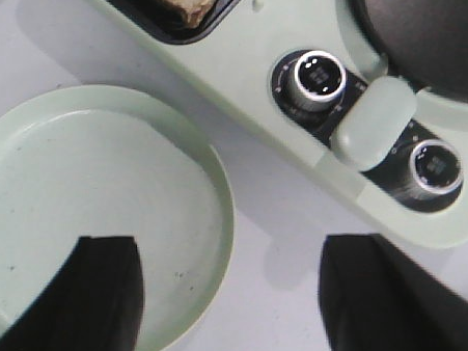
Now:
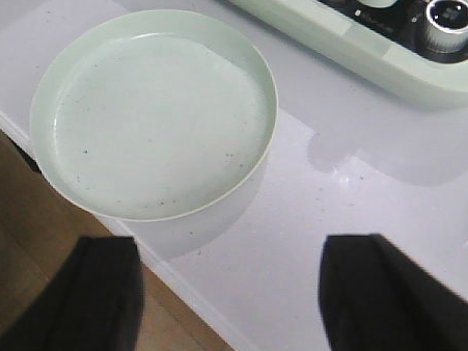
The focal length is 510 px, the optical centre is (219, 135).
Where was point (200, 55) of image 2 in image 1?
[147, 141]
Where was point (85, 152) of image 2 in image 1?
[11, 268]
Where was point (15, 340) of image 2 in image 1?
on the gripper
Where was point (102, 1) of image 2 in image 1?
[24, 50]
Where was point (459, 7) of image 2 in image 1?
[447, 157]
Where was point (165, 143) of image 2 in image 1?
hidden
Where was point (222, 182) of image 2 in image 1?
[171, 313]
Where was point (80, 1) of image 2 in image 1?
out of view
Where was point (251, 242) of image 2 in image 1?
out of view
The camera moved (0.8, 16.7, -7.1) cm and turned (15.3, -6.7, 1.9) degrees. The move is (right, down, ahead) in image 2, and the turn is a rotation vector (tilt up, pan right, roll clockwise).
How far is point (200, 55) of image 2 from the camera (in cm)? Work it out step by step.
Same point in image 1: (147, 141)
Lens distortion: small
Corrected for the turn = (147, 141) rotated by (-15.3, 6.7, -1.9) degrees = (208, 282)
Shift in y = 282 − 55 = 227 px
Pixels from centre = 282 − 135 = 147 px
Depth = (focal length × move down − pixels from centre × move ahead) ÷ shift = (510 × 16.7 − 147 × (-7.1)) ÷ 227 = (8517 − (-1043.7)) ÷ 227 = 9560.7 ÷ 227 = 42.1 cm
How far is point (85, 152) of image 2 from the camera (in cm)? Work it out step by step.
Same point in image 1: (11, 268)
Lens distortion: small
Corrected for the turn = (11, 268) rotated by (-15.3, 6.7, -1.9) degrees = (66, 426)
Shift in y = 426 − 152 = 274 px
Pixels from centre = 426 − 135 = 291 px
Depth = (focal length × move down − pixels from centre × move ahead) ÷ shift = (510 × 16.7 − 291 × (-7.1)) ÷ 274 = (8517 − (-2066.1)) ÷ 274 = 10583.1 ÷ 274 = 38.6 cm
